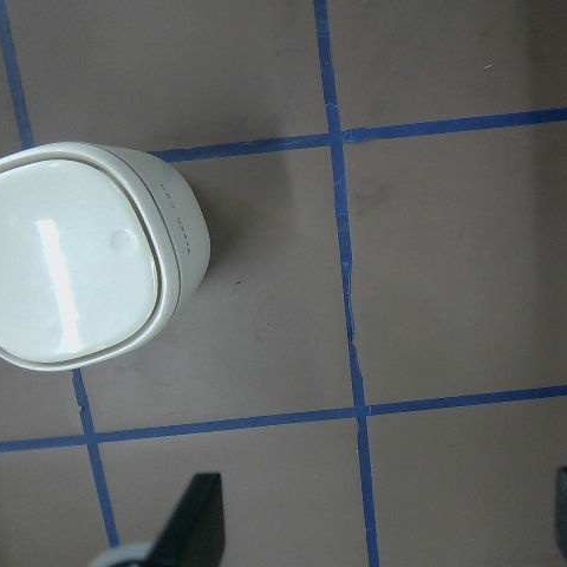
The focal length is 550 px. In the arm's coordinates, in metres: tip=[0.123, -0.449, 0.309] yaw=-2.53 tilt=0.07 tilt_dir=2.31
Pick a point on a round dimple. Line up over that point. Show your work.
Round dimple: at (123, 239)
Where the gripper would land: (356, 291)
Gap right in the image ≈ -0.138 m
Gap up in the image ≈ 0.059 m
Image right, in the arm's axes = (cos(yaw), sin(yaw)) = (cos(-2.53), sin(-2.53)) = (-0.819, -0.574)
Image up, in the arm's axes = (-sin(yaw), cos(yaw)) = (0.574, -0.819)
Move = gap right × image right + gap up × image up = -0.138 × (-0.819, -0.574) + 0.059 × (0.574, -0.819) = (0.147, 0.031) m
Goal = tip + move = (0.123, -0.449) + (0.147, 0.031) = (0.270, -0.418) m
Length of the move = √(0.147² + 0.031²) = 0.150 m
Already lined up (within 0.02 m)? 0.150 ≥ 0.02, so no
